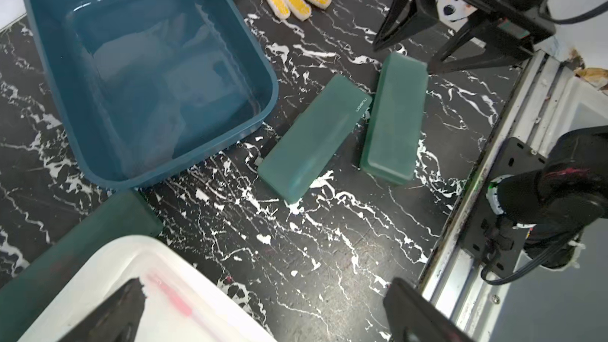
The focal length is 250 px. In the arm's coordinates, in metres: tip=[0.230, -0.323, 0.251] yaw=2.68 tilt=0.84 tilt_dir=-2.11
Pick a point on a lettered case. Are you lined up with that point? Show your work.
Lettered case: at (312, 142)
Spot straight below the gripper: (252, 265)
Error right in the picture ~ 0.082 m
Error up in the picture ~ 0.150 m
Picture right, in the arm's axes = (cos(yaw), sin(yaw)) = (cos(2.68), sin(2.68)) = (-0.895, 0.445)
Picture up, in the arm's axes = (-sin(yaw), cos(yaw)) = (-0.445, -0.895)
Move = error right * picture right + error up * picture up = 0.082 * (-0.895, 0.445) + 0.150 * (-0.445, -0.895) = (-0.140, -0.098) m
New position = tip + move = (0.230, -0.323) + (-0.140, -0.098) = (0.090, -0.421) m
Distance to move = sqrt((-0.140)**2 + (-0.098)**2) = 0.171 m
Lined up (within 0.02 m)? 0.171 >= 0.02, so no
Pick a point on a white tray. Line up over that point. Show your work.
White tray: at (196, 339)
Spot straight below the gripper: (252, 265)
Error right in the picture ~ -0.060 m
Error up in the picture ~ -0.069 m
Picture right, in the arm's axes = (cos(yaw), sin(yaw)) = (cos(2.68), sin(2.68)) = (-0.895, 0.445)
Picture up, in the arm's axes = (-sin(yaw), cos(yaw)) = (-0.445, -0.895)
Move = error right * picture right + error up * picture up = -0.060 * (-0.895, 0.445) + (-0.069) * (-0.445, -0.895) = (0.084, 0.035) m
New position = tip + move = (0.230, -0.323) + (0.084, 0.035) = (0.314, -0.288) m
Distance to move = sqrt(0.084**2 + 0.035**2) = 0.091 m
Lined up to begin with (within 0.02 m)? 0.091 >= 0.02, so no
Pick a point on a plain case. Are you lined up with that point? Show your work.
Plain case: at (393, 115)
Spot straight below the gripper: (252, 265)
Error right in the picture ~ 0.206 m
Error up in the picture ~ 0.192 m
Picture right, in the arm's axes = (cos(yaw), sin(yaw)) = (cos(2.68), sin(2.68)) = (-0.895, 0.445)
Picture up, in the arm's axes = (-sin(yaw), cos(yaw)) = (-0.445, -0.895)
Move = error right * picture right + error up * picture up = 0.206 * (-0.895, 0.445) + 0.192 * (-0.445, -0.895) = (-0.270, -0.080) m
New position = tip + move = (0.230, -0.323) + (-0.270, -0.080) = (-0.040, -0.403) m
Distance to move = sqrt((-0.270)**2 + (-0.080)**2) = 0.282 m
Lined up (within 0.02 m)? 0.282 >= 0.02, so no
